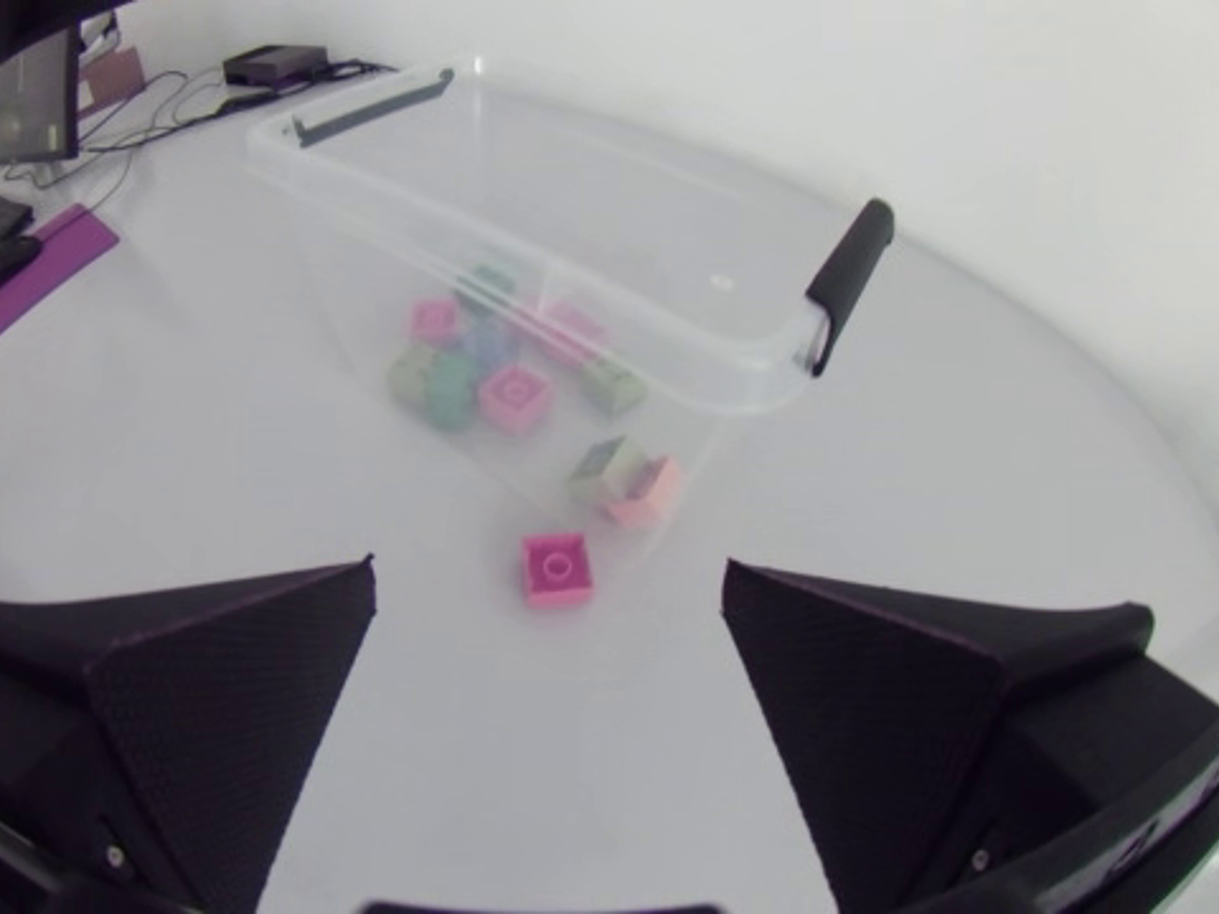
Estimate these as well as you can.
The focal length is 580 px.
Q: For a two-finger grasp, how wide is the red brick near x=559, y=572?
1: 22 mm
2: 33 mm
A: 2
